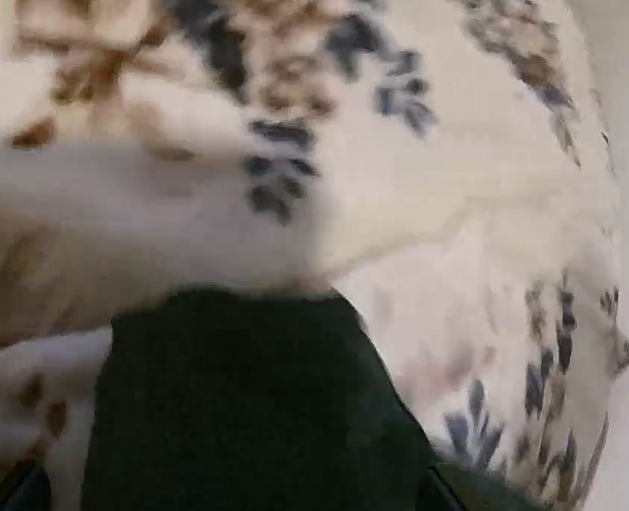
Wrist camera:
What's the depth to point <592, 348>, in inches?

Around 14.6 in.

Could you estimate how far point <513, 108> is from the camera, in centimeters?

Around 32.3 cm.

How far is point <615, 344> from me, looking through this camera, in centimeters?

Around 42.7 cm.

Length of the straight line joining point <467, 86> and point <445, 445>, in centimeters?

Around 22.2 cm.

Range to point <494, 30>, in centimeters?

Around 33.1 cm.

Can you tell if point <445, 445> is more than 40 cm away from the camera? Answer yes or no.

No.

